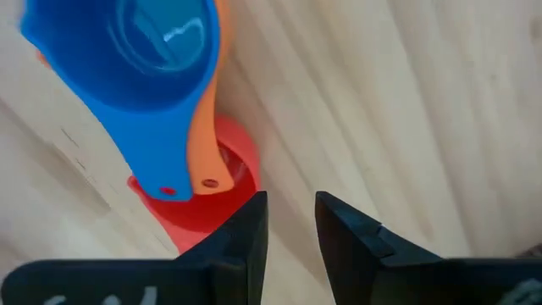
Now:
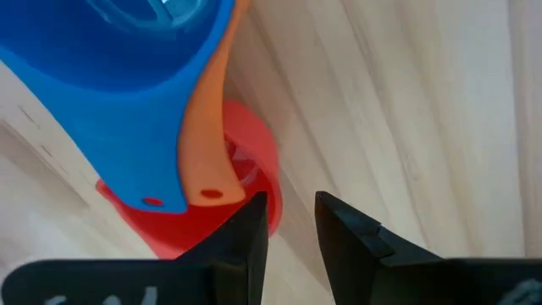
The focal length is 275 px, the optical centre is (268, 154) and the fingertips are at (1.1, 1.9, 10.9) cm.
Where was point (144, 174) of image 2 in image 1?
[165, 168]
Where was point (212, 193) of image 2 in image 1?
[210, 183]
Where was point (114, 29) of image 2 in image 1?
[139, 73]
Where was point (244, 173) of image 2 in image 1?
[234, 169]
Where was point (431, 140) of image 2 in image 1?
[373, 140]
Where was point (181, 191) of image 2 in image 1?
[189, 182]
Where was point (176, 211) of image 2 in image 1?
[185, 199]
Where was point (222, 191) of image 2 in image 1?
[217, 181]
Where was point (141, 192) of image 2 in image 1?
[160, 183]
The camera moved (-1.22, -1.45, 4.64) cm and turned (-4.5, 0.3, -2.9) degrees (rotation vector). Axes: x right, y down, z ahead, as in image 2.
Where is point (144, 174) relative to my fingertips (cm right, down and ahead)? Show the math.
In image 1: (165, 168)
Lens distortion: small
Without the rotation = (165, 168) rotated by (4.5, -0.3, 2.9) degrees = (163, 141)
Disparity in y = 141 - 174 = -33 px
Pixels from centre = 141 - 154 = -13 px
Depth = (focal length * move down - pixels from centre * move ahead) / disparity = (275 * (-1.45) - (-13) * 4.64) / (-33) = (-398.75 - (-60.32)) / (-33) = -338.43 / (-33) = 10.3 cm
Right of the camera = (x - centre x) * depth / focal length = (144 - 268) * 10.3 / 275 = -4.6 cm
Down from the camera = (y - centre y) * depth / focal length = (174 - 154) * 10.3 / 275 = 0.7 cm
Offset = (right, down, depth) - fingertips = (-4.6, 0.7, 10.3) - (1.1, 1.9, 10.9) = (-5.7, -1.2, -0.6) cm
Would the fingertips close on that exact spot? no
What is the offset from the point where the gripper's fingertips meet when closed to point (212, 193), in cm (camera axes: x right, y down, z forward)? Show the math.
In image 1: (210, 183)
Lens distortion: small
Without the rotation = (210, 183) rotated by (4.5, -0.3, 2.9) degrees = (208, 158)
Disparity in y = 158 - 193 = -35 px
Pixels from centre = 158 - 154 = 4 px
Depth = (focal length * move down - pixels from centre * move ahead) / disparity = (275 * (-1.45) - 4 * 4.64) / (-35) = (-398.75 - 18.56) / (-35) = -417.31 / (-35) = 11.9 cm
Right of the camera = (x - centre x) * depth / focal length = (212 - 268) * 11.9 / 275 = -2.4 cm
Down from the camera = (y - centre y) * depth / focal length = (193 - 154) * 11.9 / 275 = 1.7 cm
Offset = (right, down, depth) - fingertips = (-2.4, 1.7, 11.9) - (1.1, 1.9, 10.9) = (-3.5, -0.2, 1.0) cm
Would the fingertips close on that exact spot? maybe
